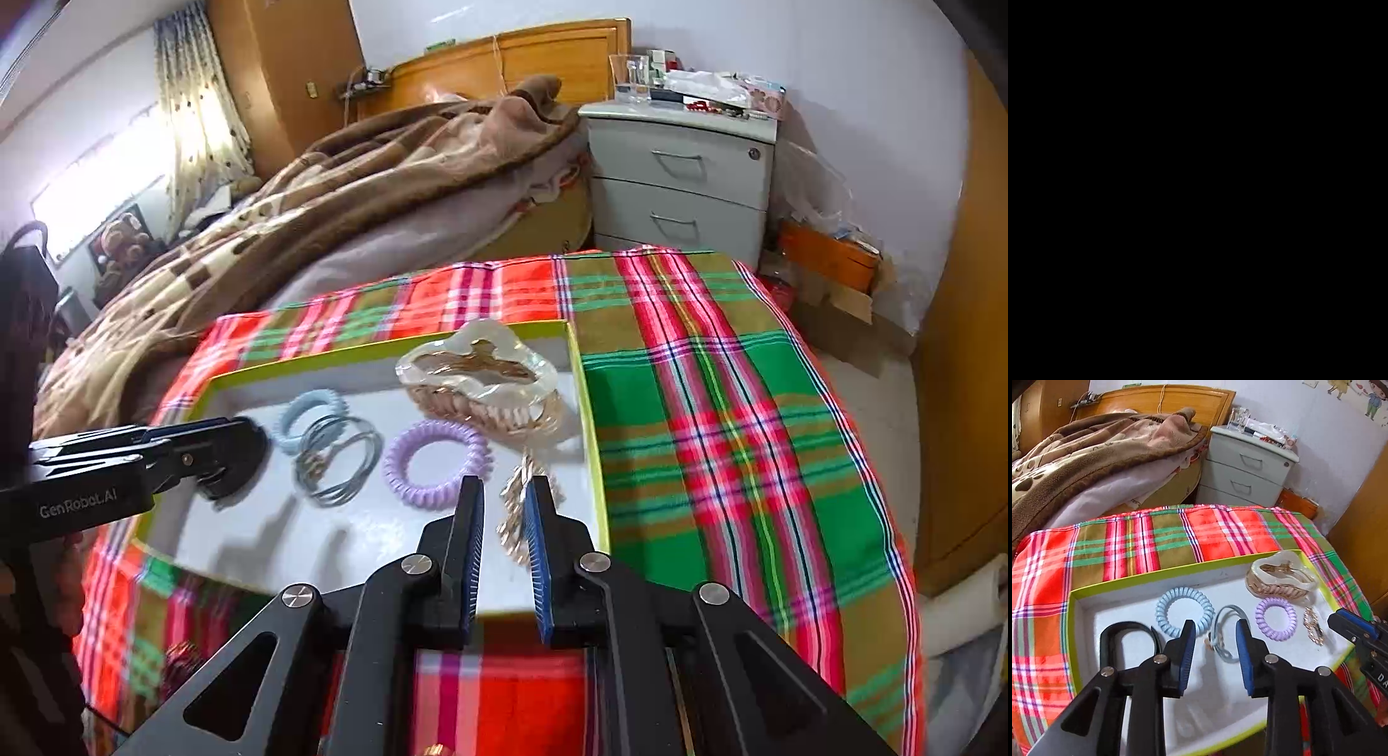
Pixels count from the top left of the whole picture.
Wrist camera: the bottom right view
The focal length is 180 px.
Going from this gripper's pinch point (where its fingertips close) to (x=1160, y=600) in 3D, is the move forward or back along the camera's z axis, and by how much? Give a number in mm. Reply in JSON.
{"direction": "forward", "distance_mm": 37}

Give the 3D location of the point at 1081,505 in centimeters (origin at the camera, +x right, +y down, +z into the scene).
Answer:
(-26.0, -13.8, 30.9)

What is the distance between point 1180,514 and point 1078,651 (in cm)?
22.0

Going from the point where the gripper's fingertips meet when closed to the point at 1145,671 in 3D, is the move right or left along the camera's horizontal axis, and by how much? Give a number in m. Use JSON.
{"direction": "left", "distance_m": 0.036}

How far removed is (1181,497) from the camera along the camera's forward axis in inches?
29.28

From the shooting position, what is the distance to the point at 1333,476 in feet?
2.786

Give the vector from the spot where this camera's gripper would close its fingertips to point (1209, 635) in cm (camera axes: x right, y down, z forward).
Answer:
(-0.2, 1.9, 2.8)

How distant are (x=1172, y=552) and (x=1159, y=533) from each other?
0.038m

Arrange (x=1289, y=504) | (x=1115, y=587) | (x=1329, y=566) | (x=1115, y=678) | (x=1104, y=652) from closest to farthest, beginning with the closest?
(x=1115, y=678)
(x=1104, y=652)
(x=1115, y=587)
(x=1329, y=566)
(x=1289, y=504)

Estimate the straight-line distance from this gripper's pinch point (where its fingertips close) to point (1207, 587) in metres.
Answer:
0.065

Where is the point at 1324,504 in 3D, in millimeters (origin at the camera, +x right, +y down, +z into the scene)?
(899, -489, 1009)

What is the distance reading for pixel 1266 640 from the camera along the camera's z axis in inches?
6.35

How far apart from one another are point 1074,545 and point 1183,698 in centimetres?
21.5

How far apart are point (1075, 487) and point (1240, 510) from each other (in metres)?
0.359

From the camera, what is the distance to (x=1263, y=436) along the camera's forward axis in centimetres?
64.8

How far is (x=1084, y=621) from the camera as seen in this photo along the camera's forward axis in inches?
5.43

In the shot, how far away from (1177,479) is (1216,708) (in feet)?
2.332

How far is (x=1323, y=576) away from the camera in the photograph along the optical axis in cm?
24.2

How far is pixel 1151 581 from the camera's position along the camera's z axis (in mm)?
160

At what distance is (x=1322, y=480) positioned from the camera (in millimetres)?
903

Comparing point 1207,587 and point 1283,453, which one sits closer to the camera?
point 1207,587

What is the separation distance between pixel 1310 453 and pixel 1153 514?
1.185 meters

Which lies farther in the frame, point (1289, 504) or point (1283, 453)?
point (1289, 504)

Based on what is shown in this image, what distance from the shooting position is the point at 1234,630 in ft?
0.538

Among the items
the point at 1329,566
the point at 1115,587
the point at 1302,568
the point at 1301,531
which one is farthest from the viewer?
the point at 1301,531

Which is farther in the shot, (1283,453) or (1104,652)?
(1283,453)

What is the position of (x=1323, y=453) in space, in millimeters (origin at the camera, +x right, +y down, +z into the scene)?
(789, -779, 780)
